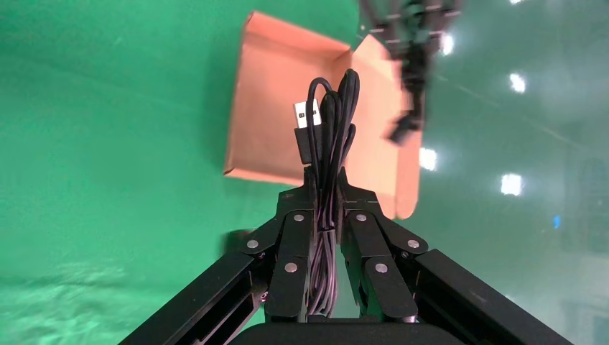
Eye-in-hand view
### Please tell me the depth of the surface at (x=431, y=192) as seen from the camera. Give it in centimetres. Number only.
62.4

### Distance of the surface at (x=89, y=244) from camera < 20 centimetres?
No

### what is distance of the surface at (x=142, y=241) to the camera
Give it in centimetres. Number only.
39.6

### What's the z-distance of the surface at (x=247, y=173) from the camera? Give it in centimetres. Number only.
44.4

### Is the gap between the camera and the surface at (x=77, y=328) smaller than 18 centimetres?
No

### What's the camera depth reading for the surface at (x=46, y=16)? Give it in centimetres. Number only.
36.5

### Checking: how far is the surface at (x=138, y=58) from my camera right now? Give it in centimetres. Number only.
40.6

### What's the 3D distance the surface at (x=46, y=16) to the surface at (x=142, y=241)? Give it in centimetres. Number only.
28.9

